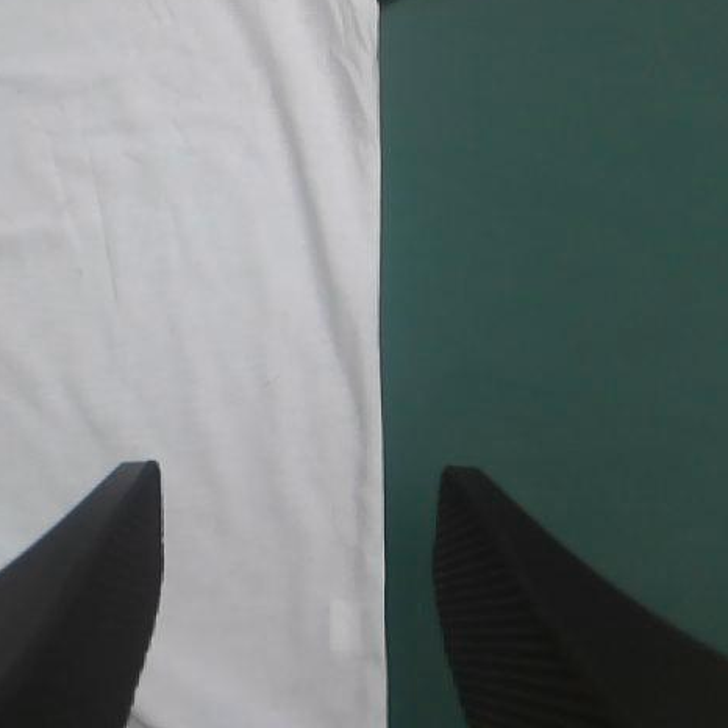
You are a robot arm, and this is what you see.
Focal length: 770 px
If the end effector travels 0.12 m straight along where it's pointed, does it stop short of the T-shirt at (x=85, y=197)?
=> yes
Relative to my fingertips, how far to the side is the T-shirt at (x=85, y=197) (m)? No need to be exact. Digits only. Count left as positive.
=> 0.11
